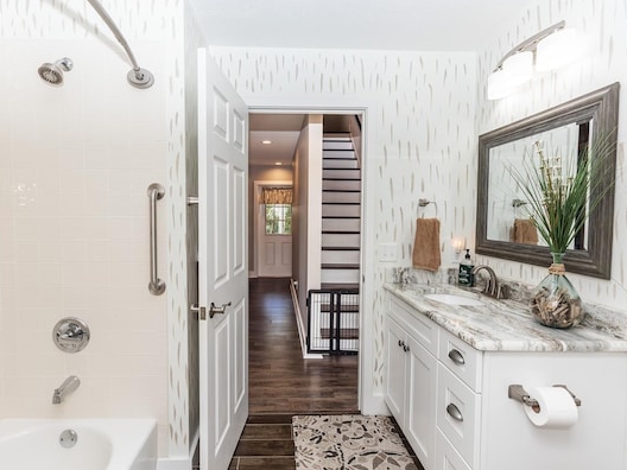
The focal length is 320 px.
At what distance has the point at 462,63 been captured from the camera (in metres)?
2.22

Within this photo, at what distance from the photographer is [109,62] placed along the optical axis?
1503 mm

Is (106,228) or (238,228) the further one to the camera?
(238,228)

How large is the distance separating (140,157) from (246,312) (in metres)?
1.14

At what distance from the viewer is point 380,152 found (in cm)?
222

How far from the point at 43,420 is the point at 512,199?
270 centimetres

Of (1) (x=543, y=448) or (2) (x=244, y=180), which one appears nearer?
(1) (x=543, y=448)

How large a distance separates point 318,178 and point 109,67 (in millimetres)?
2120

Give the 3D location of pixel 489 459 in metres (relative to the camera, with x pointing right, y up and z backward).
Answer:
(0.63, -0.81, -1.21)

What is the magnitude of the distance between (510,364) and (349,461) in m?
1.13

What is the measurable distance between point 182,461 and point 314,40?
249cm

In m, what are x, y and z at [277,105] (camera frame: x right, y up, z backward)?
(-0.25, 0.86, -2.12)

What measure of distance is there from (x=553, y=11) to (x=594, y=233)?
1094 millimetres

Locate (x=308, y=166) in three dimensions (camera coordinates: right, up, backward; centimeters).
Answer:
(-7, 73, -346)

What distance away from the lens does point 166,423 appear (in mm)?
1617

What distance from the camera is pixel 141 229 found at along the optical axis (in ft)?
5.14

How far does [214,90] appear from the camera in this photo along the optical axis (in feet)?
4.83

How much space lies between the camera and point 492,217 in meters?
2.03

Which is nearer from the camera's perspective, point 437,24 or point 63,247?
point 63,247

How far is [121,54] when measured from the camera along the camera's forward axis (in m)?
1.51

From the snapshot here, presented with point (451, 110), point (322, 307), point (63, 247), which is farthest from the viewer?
point (322, 307)

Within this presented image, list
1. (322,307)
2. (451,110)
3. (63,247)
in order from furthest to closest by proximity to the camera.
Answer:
(322,307)
(451,110)
(63,247)

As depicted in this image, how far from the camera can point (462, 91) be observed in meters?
2.24
